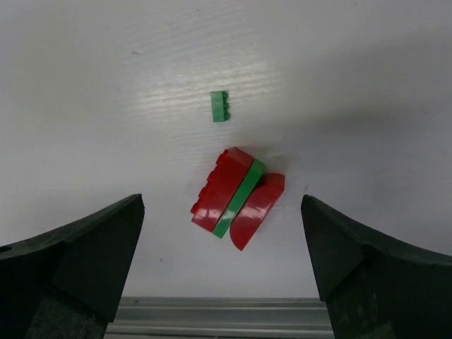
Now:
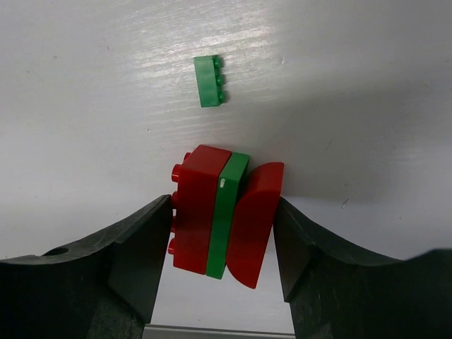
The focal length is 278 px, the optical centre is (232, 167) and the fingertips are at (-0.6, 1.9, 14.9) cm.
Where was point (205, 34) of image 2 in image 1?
[217, 78]
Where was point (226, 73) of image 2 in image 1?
[229, 102]
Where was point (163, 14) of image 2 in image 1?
[192, 66]
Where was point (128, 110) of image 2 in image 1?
[164, 124]
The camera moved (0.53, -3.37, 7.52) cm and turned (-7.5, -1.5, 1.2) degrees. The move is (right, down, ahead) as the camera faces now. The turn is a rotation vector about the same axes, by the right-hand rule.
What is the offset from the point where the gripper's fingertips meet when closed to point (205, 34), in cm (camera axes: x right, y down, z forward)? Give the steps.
Same point in image 1: (217, 78)
Lens distortion: small, but the shift is too small to rely on once the turn is undone
Estimated depth ≈ 13.1 cm
Right of the camera = (x − centre x) × depth / focal length = (205 − 232) × 13.1 / 278 = -1.3 cm
Down from the camera = (y − centre y) × depth / focal length = (34 − 167) × 13.1 / 278 = -6.3 cm
Offset = (right, down, depth) − fingertips = (-1.3, -6.3, 13.1) − (-0.6, 1.9, 14.9) = (-0.7, -8.2, -1.8) cm
If I closed now, would that point be between the fingertips? no
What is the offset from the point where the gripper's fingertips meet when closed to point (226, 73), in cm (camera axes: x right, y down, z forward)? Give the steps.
Same point in image 1: (229, 102)
Lens distortion: small
Corrected for the turn = (229, 102) rotated by (7.5, 1.5, -1.2) degrees = (235, 62)
Parallax in y = 62 − 73 = -11 px
Pixels from centre = 62 − 167 = -105 px
Depth = (focal length × move down − pixels from centre × move ahead) / parallax = (278 × (-3.37) − (-105) × 7.52) / (-11) = (-936.86 − (-789.6)) / (-11) = -147.26 / (-11) = 13.4 cm
Right of the camera = (x − centre x) × depth / focal length = (226 − 232) × 13.4 / 278 = -0.3 cm
Down from the camera = (y − centre y) × depth / focal length = (73 − 167) × 13.4 / 278 = -4.5 cm
Offset = (right, down, depth) − fingertips = (-0.3, -4.5, 13.4) − (-0.6, 1.9, 14.9) = (0.3, -6.4, -1.5) cm
If I closed now, would that point be between the fingertips? no
